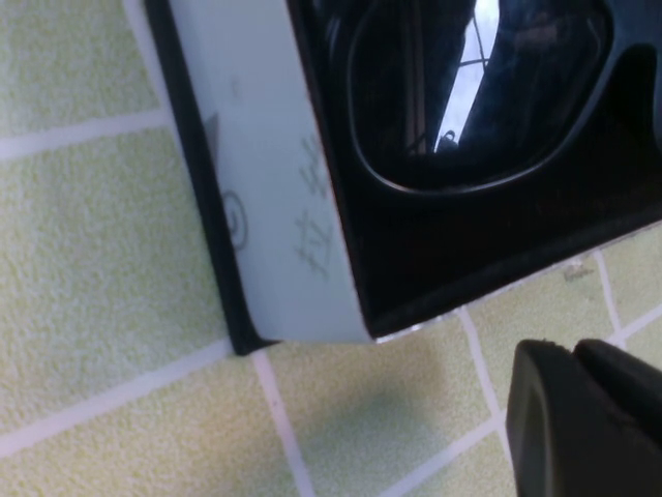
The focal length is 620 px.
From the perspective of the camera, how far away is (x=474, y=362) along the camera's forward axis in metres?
0.15

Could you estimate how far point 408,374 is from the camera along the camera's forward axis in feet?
0.47

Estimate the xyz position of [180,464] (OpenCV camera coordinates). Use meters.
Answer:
(-0.026, 0.037, 0.112)

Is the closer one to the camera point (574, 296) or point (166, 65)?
point (166, 65)

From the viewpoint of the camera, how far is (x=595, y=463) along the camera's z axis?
0.07 meters

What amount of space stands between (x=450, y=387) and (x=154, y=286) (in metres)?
0.07

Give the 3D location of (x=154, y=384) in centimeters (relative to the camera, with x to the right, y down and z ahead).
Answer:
(-3.0, 2.3, 11.0)

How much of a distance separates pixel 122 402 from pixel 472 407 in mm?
83

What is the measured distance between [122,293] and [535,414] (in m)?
0.07

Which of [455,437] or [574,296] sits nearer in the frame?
[455,437]

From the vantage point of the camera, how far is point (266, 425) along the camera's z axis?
0.398ft

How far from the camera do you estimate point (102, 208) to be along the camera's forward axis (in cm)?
10.9

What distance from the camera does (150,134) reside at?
114 millimetres

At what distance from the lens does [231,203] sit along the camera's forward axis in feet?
0.38

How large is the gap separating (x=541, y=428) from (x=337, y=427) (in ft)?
0.16

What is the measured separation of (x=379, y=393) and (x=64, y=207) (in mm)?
74

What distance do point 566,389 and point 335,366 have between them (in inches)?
2.06

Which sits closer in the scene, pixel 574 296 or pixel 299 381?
pixel 299 381

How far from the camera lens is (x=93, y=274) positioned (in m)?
0.11

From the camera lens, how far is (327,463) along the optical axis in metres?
0.13

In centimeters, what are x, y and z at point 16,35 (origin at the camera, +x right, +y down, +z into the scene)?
(-5.2, -3.7, 10.5)

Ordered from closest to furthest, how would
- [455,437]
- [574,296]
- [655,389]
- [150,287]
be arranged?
[655,389] → [150,287] → [455,437] → [574,296]

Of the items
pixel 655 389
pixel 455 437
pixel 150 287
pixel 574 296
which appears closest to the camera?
pixel 655 389
